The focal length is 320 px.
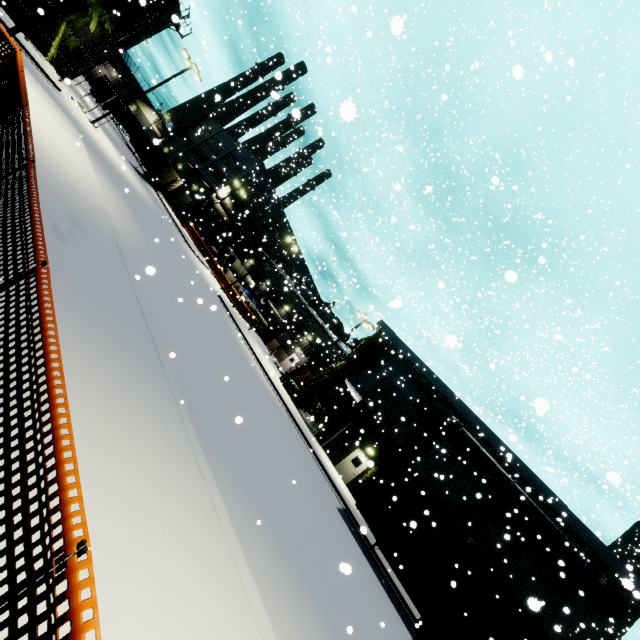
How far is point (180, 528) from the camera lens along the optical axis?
452 cm

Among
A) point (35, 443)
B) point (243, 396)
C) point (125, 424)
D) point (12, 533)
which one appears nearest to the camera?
point (12, 533)

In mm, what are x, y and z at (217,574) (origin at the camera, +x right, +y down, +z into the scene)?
(-1479, 3672, 4617)

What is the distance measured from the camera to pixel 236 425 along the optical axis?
1070 cm

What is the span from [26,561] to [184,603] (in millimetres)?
2635

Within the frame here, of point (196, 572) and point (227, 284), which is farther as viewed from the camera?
point (227, 284)

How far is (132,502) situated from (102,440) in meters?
0.90

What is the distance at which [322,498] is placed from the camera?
15.4m

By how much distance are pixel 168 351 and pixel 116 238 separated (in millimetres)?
4688

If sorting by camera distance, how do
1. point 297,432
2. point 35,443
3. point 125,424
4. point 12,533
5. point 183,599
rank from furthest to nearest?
point 297,432 > point 125,424 > point 183,599 > point 35,443 > point 12,533

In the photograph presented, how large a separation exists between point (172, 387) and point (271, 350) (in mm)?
37305

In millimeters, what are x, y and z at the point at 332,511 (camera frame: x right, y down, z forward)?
(606, 9290, 15523)

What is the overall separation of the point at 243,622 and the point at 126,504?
2.42 metres

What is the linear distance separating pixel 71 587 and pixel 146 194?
36.1 metres

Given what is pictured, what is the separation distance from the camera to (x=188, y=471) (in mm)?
5672

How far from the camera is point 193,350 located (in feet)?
38.7

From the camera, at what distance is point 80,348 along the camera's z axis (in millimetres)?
5125

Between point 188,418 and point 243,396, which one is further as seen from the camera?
point 243,396

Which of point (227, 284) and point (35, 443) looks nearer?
point (35, 443)

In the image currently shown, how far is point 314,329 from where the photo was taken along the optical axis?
4234 cm

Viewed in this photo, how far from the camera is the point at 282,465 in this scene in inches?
499

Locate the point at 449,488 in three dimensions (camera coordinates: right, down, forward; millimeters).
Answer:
(8979, 11683, 22188)

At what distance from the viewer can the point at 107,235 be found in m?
10.3
